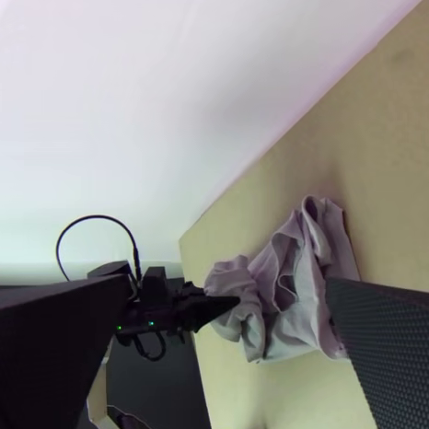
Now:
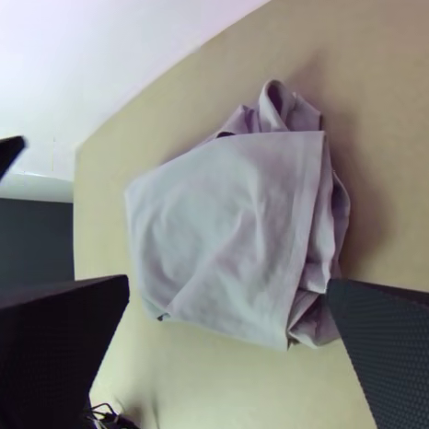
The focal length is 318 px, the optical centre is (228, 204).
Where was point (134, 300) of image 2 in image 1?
[245, 352]
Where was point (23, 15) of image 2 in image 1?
[120, 162]
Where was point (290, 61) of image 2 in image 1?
[317, 172]
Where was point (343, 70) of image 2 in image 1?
[350, 177]
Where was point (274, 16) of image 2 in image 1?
[302, 135]
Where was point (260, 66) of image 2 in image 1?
[300, 177]
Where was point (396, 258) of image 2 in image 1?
hidden
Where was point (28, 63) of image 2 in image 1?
[130, 190]
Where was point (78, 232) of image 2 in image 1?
hidden
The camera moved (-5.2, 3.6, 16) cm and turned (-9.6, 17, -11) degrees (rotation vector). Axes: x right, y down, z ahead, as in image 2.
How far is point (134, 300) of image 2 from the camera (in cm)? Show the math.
Match in image 1: (245, 352)
Lens distortion: too large to triangulate
Depth by eye ≈ 49.7 cm
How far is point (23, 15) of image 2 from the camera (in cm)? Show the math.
Match in image 1: (120, 162)
Lens distortion: too large to triangulate
Depth by eye ≈ 29.9 cm
